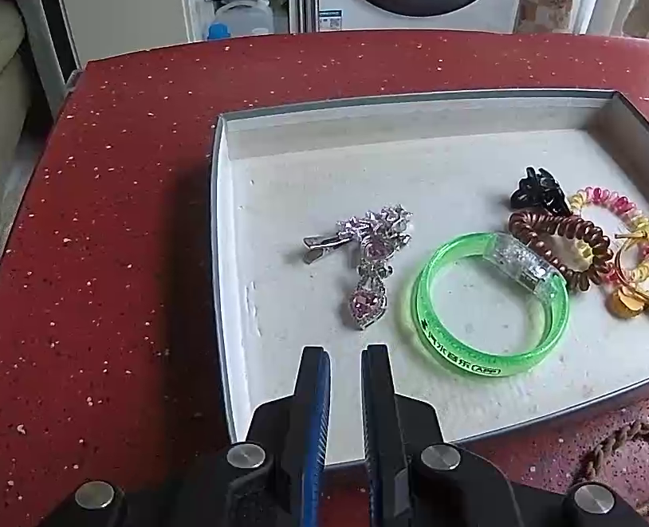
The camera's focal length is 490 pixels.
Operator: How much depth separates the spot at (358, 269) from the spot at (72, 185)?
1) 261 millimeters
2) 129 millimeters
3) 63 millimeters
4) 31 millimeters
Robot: 3
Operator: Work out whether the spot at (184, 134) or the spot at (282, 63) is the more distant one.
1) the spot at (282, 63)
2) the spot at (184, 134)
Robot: 1
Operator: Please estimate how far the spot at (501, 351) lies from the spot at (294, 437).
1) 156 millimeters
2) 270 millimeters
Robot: 1
